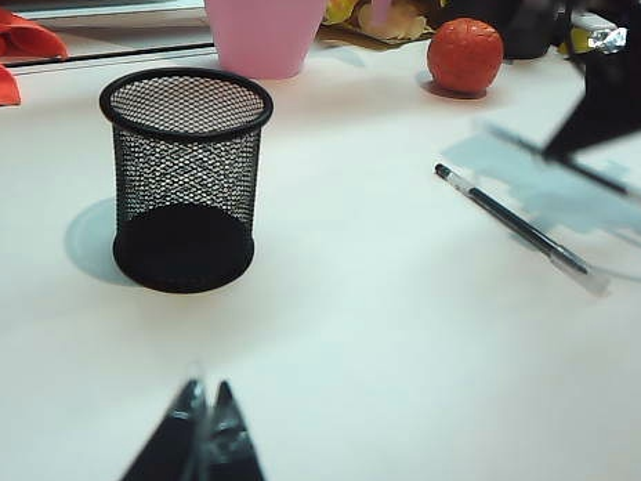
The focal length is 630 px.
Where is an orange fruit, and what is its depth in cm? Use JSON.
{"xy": [464, 55], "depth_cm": 59.4}
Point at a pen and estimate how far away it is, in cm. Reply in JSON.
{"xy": [565, 260], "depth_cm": 39.5}
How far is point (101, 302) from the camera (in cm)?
33.1
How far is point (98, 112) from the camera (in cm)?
52.5
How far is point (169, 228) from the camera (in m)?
0.34
